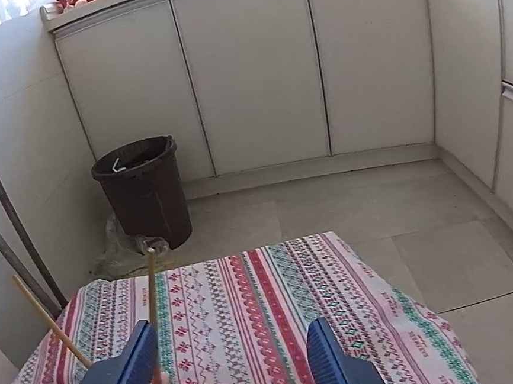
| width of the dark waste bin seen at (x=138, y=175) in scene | 217 millimeters. |
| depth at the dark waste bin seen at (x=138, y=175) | 935 millimeters. |
